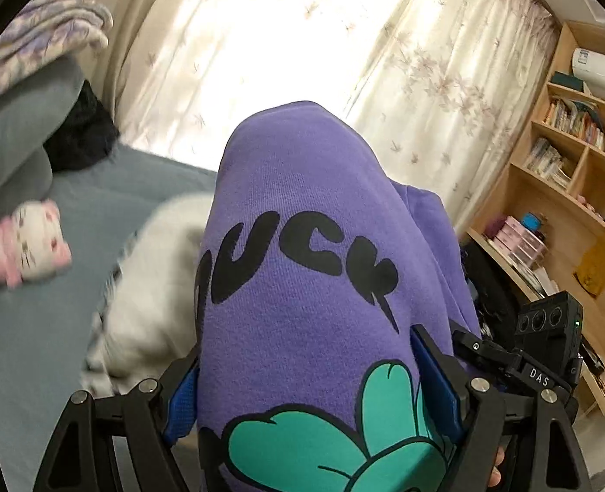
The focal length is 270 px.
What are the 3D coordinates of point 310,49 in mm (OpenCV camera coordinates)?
(27, -779, 847)

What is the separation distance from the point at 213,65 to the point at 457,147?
1129 mm

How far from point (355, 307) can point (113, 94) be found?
121.4 cm

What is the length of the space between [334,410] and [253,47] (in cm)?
112.7

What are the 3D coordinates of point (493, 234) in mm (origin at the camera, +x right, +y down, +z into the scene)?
(1015, -75, 1159)

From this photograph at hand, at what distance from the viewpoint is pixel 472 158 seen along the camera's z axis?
1.083 metres

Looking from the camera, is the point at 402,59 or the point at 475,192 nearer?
the point at 402,59

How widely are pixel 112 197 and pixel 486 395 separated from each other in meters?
0.915

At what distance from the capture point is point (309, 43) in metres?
0.831

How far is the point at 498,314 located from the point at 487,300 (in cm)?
8.9

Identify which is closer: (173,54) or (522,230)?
(173,54)

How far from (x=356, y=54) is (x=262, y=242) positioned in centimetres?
111.5

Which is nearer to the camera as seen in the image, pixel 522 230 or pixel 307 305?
pixel 307 305

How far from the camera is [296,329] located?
0.082 metres

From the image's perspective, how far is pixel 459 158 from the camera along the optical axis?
1.076 metres

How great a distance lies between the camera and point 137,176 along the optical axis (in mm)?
826

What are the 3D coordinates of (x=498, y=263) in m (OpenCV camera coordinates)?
(0.911, 0.070, 0.996)

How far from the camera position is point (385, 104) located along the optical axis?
988mm

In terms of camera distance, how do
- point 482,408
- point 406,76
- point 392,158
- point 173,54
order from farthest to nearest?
point 392,158
point 406,76
point 173,54
point 482,408

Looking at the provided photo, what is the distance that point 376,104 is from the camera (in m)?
0.989

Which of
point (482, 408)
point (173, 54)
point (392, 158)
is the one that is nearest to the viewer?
point (482, 408)

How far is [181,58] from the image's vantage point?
2.539 feet

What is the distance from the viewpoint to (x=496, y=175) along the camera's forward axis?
1.131 metres
